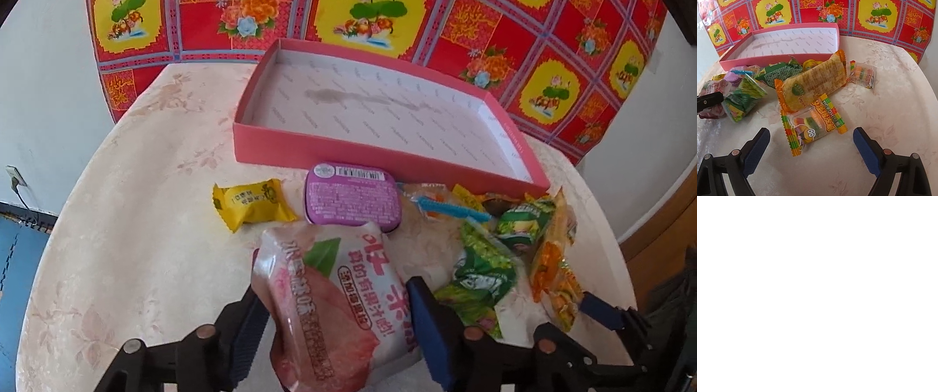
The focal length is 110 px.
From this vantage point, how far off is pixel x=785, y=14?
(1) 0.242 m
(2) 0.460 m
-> 1
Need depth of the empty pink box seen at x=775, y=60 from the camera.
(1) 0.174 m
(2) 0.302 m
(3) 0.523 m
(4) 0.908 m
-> 1
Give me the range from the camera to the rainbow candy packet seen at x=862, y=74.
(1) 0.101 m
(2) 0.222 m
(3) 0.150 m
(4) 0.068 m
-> 3
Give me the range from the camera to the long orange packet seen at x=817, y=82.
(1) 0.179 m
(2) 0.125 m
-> 2
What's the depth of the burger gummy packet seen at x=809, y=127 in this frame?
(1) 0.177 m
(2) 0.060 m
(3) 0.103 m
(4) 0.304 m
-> 3
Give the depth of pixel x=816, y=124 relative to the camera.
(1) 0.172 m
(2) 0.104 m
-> 2
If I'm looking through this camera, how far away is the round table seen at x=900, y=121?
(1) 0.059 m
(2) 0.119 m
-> 2
